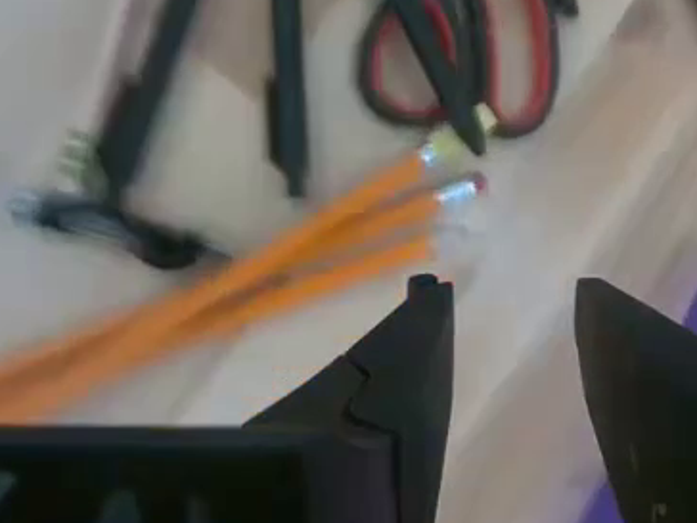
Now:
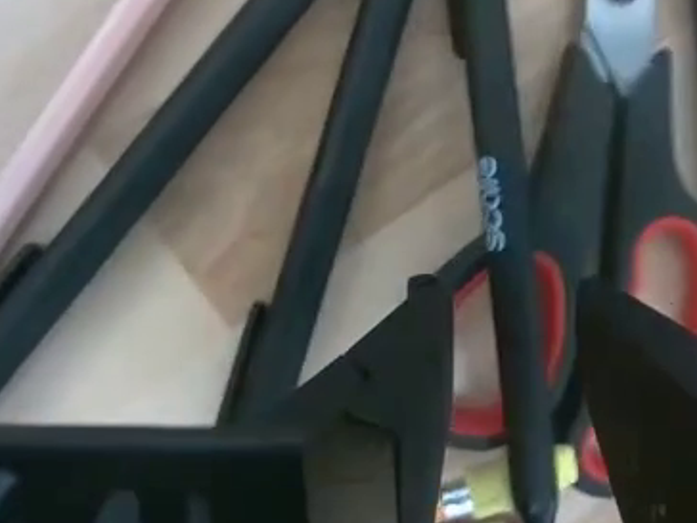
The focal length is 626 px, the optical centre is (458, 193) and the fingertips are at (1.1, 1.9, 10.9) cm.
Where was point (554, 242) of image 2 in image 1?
out of view
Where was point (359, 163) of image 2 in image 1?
out of view
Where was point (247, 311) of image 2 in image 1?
[261, 86]
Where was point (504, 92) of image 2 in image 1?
out of view
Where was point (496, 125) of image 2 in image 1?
out of view
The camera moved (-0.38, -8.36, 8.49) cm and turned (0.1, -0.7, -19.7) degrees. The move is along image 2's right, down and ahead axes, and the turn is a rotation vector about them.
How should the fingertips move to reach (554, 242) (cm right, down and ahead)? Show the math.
In image 1: out of view, so can't triangulate
Depth ≈ 13.7 cm
Right of the camera = (x − centre x) × depth / focal length = (554 − 458) × 13.7 / 626 = 2.1 cm
Down from the camera = (y − centre y) × depth / focal length = (242 − 193) × 13.7 / 626 = 1.1 cm
From the fingertips = (right, down, depth) − fingertips = (2.1, 1.1, 13.7) − (1.1, 1.9, 10.9) = (1.0, -0.8, 2.8) cm
Between the fingers? no
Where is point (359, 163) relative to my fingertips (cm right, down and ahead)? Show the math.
In image 1: out of view, so can't triangulate
Depth ≈ 12.8 cm
Right of the camera = (x − centre x) × depth / focal length = (359 − 458) × 12.8 / 626 = -2.0 cm
Down from the camera = (y − centre y) × depth / focal length = (163 − 193) × 12.8 / 626 = -0.6 cm
From the fingertips = (right, down, depth) − fingertips = (-2.0, -0.6, 12.8) − (1.1, 1.9, 10.9) = (-3.1, -2.5, 1.9) cm
Between the fingers? no
